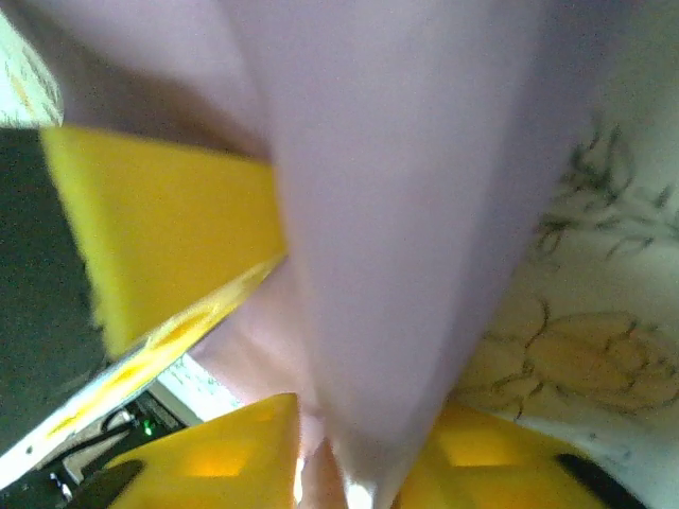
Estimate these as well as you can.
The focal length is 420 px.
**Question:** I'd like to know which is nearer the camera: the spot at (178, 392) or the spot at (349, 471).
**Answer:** the spot at (349, 471)

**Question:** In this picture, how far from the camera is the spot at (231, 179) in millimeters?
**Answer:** about 70 mm

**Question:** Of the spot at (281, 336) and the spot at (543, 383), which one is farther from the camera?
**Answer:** the spot at (281, 336)

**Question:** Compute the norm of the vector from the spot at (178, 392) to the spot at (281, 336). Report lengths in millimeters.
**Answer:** about 198 mm

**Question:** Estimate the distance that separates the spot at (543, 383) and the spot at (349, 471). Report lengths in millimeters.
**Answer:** about 49 mm

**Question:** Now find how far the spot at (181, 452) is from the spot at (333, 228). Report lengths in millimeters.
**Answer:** about 44 mm

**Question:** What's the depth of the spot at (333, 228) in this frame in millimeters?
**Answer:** about 66 mm

